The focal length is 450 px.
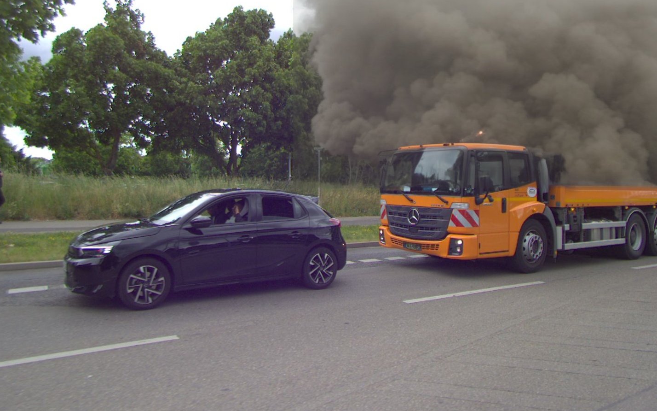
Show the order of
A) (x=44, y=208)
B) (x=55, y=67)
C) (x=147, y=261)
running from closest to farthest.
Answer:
(x=147, y=261) → (x=44, y=208) → (x=55, y=67)

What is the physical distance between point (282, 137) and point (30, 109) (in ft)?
42.1

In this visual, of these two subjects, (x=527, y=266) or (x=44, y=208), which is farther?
(x=44, y=208)

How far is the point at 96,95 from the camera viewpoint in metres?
17.3

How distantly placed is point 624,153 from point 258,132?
16046 millimetres

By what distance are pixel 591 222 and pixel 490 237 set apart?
10.7 feet

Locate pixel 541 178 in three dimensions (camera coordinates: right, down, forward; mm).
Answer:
(3985, -506, 8957)

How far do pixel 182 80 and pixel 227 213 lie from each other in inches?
592

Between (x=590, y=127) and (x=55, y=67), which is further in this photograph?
(x=55, y=67)

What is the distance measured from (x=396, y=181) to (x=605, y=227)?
16.0 feet

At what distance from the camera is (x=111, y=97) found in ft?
63.3

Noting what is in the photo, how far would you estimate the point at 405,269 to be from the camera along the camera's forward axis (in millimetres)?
8259

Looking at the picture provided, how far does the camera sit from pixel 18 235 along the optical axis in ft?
29.5

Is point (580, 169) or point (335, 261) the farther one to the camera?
point (580, 169)

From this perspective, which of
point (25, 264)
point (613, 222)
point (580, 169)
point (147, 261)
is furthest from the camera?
point (613, 222)

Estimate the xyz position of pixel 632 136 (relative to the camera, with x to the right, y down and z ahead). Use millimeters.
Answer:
(6977, -1558, 11110)

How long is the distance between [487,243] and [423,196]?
130 centimetres

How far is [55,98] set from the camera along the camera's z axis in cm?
1767

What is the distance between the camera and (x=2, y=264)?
717 centimetres

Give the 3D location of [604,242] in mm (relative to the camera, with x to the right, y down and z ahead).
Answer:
(6335, 803, 11160)

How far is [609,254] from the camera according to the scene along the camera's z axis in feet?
35.2

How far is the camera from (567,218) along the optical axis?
9.52 metres

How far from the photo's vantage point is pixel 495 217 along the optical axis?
8242 mm
